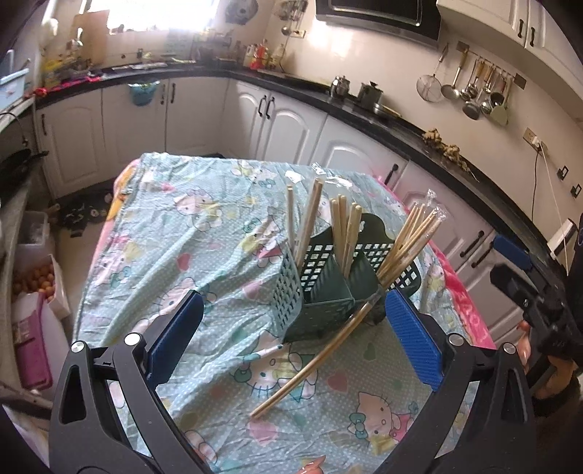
How far does the camera sit from the spot at pixel (255,384) in centimeters?

22.1 cm

camera-to-spot at pixel (270,42) minus camera-to-spot at pixel (404,101) in centimeters?

41.3 cm

Depth of the spot at pixel (380,376) from the viewer in centimeters?

25.9 cm

How much farther into the scene does the spot at pixel (418,62) lie than the spot at pixel (323,248) in centimeters?

57.9 cm

